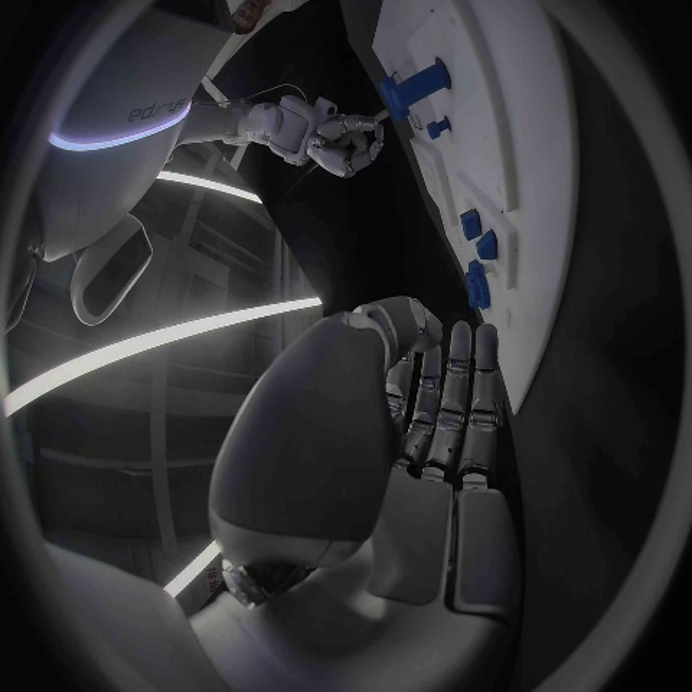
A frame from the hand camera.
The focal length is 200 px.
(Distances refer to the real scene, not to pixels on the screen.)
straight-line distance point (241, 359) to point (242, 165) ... 1.605 m
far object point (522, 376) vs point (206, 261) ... point (206, 261)
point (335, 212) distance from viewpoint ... 1.185 m
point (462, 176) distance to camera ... 0.152 m
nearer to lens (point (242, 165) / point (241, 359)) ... point (242, 165)
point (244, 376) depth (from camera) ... 2.006 m
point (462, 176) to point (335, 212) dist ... 1.201 m
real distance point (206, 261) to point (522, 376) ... 2.512 m
